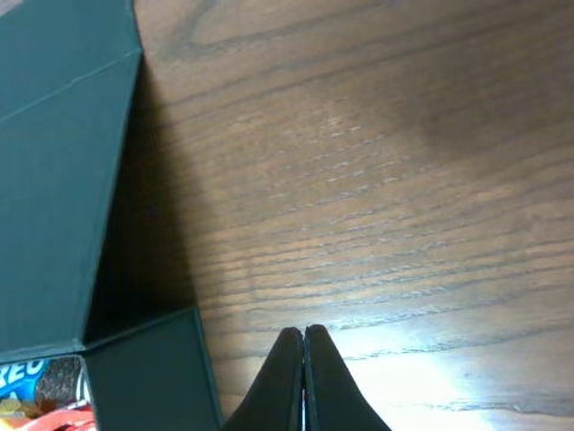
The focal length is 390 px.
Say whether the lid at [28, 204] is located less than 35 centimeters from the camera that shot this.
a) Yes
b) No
a
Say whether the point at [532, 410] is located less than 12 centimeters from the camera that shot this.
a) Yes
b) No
b
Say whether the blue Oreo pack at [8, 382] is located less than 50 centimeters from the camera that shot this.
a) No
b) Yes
b
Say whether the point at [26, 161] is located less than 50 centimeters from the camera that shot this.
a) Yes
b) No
a
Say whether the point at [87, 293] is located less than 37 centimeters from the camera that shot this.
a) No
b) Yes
b
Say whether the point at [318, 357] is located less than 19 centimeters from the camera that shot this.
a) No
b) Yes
b
